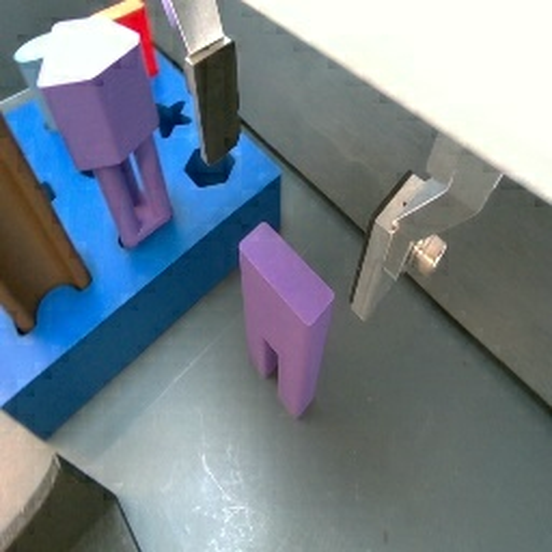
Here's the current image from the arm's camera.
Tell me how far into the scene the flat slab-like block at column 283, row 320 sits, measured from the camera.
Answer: 7.0 in
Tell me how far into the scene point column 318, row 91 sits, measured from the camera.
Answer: 13.0 in
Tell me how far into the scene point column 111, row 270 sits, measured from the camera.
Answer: 9.3 in
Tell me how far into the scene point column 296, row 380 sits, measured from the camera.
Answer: 8.0 in
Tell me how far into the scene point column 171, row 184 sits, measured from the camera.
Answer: 10.9 in
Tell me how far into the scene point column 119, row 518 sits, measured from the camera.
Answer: 8.1 in
